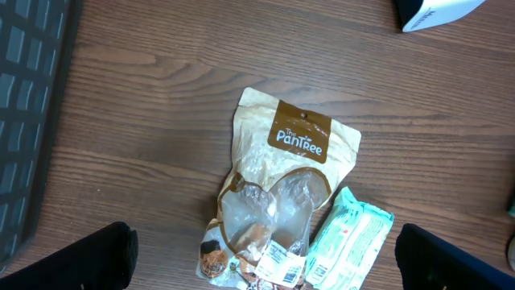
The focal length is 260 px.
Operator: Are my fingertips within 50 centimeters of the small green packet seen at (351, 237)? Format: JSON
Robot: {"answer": true}
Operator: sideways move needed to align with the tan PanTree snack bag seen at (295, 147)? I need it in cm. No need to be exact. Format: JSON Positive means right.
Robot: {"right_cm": 4}
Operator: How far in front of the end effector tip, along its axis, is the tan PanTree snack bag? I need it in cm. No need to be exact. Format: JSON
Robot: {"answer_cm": 18}
